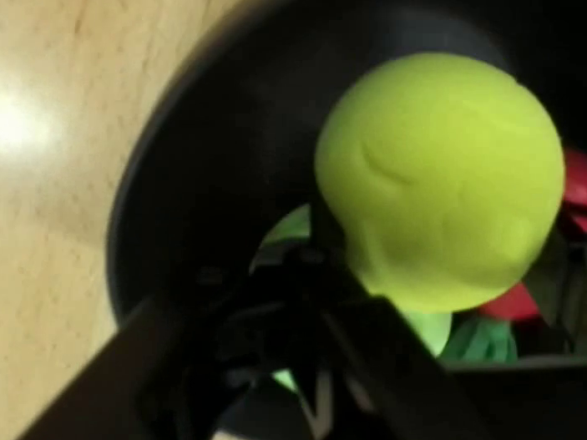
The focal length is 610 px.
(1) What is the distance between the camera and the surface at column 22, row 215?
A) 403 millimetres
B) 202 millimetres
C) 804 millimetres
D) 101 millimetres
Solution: B
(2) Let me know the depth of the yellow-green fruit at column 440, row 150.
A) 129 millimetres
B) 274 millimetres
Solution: A
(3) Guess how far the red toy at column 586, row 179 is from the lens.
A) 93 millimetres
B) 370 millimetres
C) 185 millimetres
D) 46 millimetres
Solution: C
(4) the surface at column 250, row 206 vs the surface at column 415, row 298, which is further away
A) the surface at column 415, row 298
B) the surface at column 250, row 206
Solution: B
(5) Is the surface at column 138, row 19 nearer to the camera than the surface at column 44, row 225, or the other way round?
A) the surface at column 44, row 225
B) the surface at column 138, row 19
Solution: B
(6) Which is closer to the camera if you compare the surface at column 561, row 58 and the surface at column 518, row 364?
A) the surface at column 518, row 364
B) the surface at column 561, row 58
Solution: A
